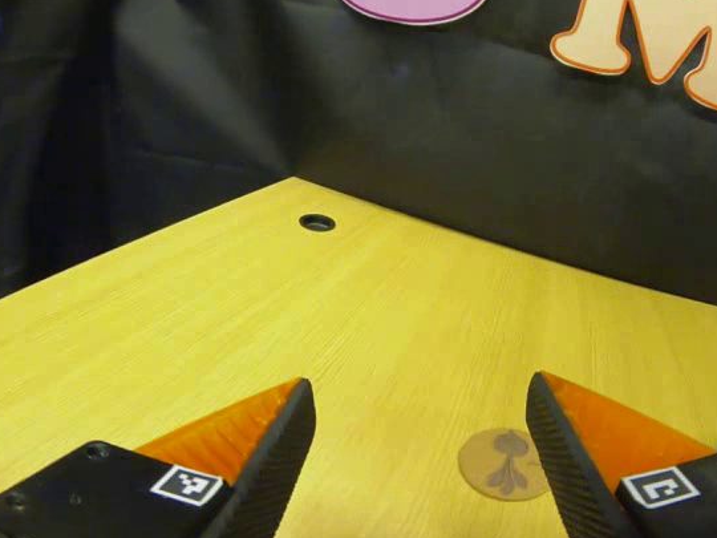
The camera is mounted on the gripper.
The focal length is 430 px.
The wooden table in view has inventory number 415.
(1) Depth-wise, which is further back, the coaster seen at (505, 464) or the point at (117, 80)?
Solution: point at (117, 80)
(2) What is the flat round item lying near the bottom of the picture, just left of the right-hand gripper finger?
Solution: It is a round tan coaster with a darker plant-like design on it.
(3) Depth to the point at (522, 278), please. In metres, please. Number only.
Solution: 0.56
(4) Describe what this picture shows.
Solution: A gripper with two black and orange fingers is held over a yellowish wooden table that has a round tan coaster on it, with black fabric and parts of colourful cut-out shapes behind.
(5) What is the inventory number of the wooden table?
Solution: The wooden table's inventory number is 415.
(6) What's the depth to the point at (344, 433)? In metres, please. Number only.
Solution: 0.31
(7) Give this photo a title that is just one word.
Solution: Tabletop
